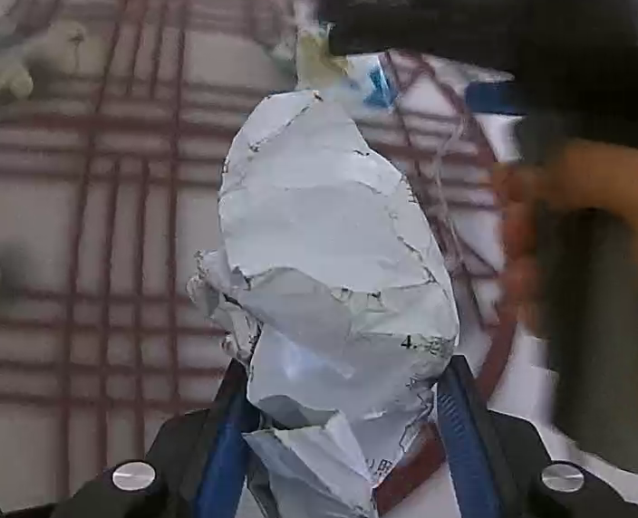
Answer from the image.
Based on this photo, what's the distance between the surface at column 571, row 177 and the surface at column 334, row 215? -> 3 inches.
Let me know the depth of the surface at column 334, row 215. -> 4 inches.
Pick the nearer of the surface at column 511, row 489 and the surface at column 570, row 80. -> The surface at column 511, row 489.
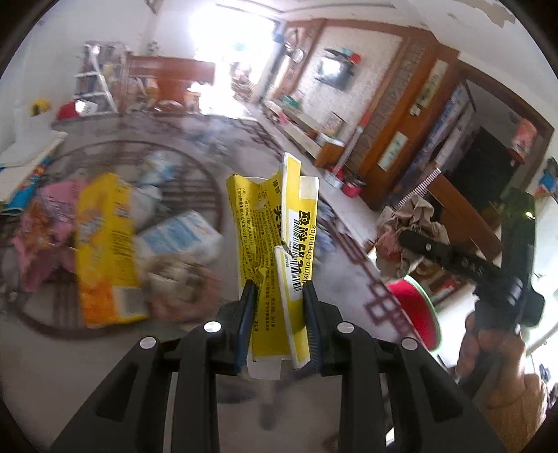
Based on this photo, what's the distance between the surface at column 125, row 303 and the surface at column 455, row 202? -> 33 inches.
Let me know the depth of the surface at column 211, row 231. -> 9 inches.
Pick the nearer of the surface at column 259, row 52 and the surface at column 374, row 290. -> The surface at column 374, row 290.
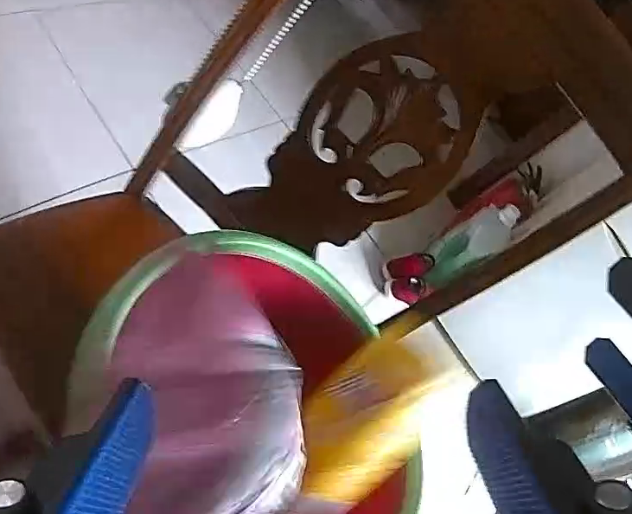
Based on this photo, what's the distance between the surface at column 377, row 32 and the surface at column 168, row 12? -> 47 inches.
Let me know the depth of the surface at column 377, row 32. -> 94 inches.
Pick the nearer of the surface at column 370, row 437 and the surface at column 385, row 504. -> The surface at column 370, row 437.
